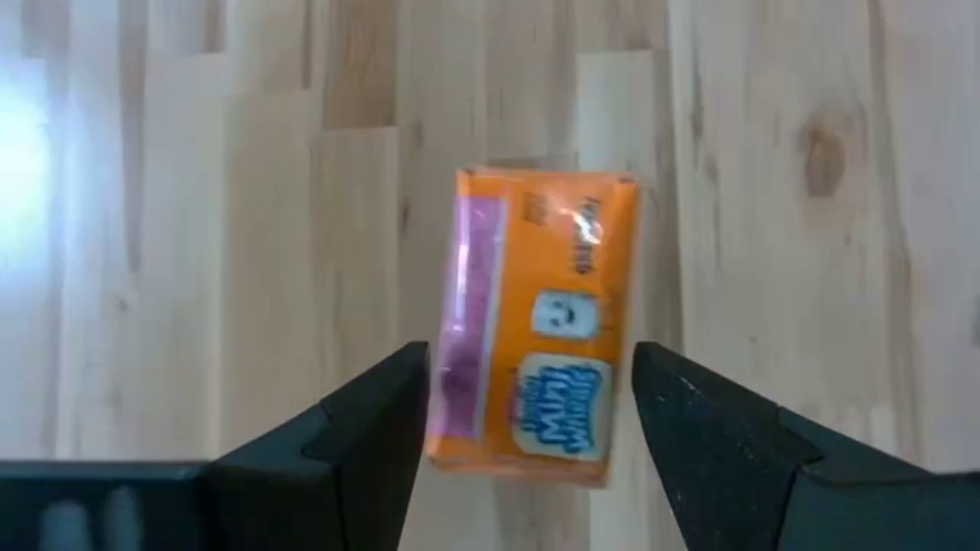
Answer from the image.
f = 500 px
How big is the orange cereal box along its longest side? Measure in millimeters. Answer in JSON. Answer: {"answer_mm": 69}
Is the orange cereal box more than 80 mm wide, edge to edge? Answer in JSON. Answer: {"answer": false}
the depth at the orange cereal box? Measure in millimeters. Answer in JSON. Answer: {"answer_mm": 108}
